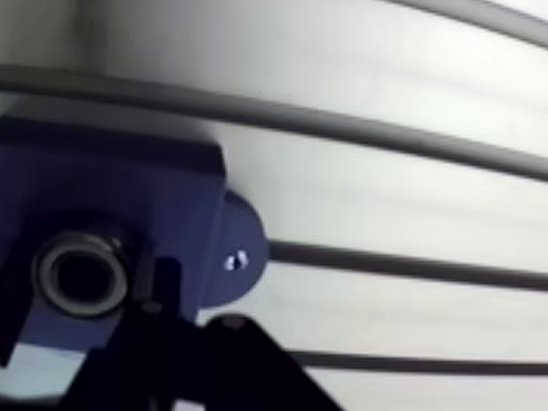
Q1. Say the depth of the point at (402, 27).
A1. around 0.187 meters

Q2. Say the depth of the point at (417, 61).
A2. around 0.193 meters

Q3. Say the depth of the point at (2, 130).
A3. around 0.170 meters

